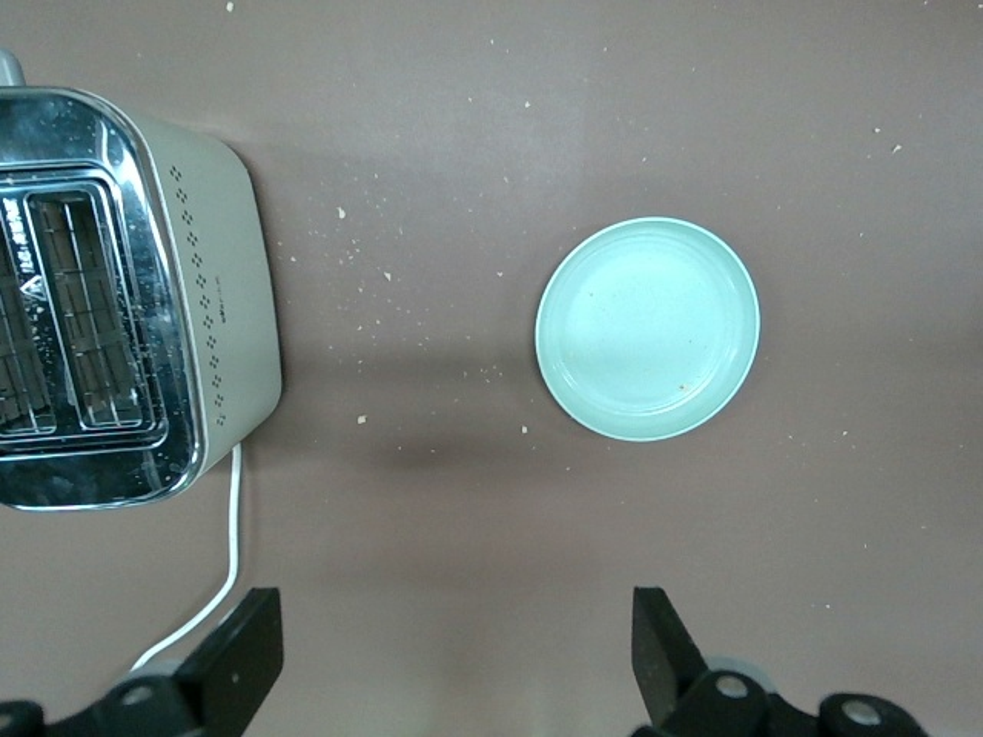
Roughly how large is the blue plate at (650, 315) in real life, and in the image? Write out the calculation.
True size ≈ 19.9 cm
Edges: (536, 329), (759, 329)
Size in pixels = 759 − 536 = 223 px
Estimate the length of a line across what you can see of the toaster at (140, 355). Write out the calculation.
True size ≈ 23.4 cm
Edges: (140, 114), (140, 502)
Size in pixels = 502 − 114 = 388 px
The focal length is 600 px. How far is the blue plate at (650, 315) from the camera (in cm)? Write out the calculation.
Distance = focal length × true size / size in pixels = 600 × 19.9 / 223 = 53.5 cm
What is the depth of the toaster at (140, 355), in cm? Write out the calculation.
Distance = focal length × true size / size in pixels = 600 × 23.4 / 388 = 36.2 cm
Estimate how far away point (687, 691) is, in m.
0.109
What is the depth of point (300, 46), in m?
0.478
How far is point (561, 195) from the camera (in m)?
0.513
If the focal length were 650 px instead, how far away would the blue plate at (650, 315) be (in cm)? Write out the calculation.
Distance = focal length × true size / size in pixels = 650 × 19.9 / 223 = 58.0 cm
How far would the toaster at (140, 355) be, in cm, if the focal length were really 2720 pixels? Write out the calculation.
Distance = focal length × true size / size in pixels = 2720 × 23.4 / 388 = 164.0 cm
